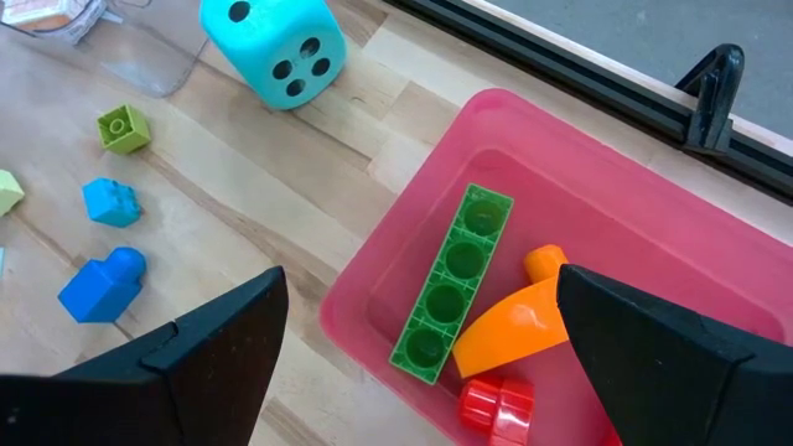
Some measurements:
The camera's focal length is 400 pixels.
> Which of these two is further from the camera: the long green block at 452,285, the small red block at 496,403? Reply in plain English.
The long green block is the farther one.
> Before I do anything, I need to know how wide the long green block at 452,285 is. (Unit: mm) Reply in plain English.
32 millimeters or so.
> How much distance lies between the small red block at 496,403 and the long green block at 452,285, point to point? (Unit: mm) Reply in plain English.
Best guess: 72 millimeters.
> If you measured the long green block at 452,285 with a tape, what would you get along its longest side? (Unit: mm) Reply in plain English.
I make the long green block at 452,285 about 125 millimeters.
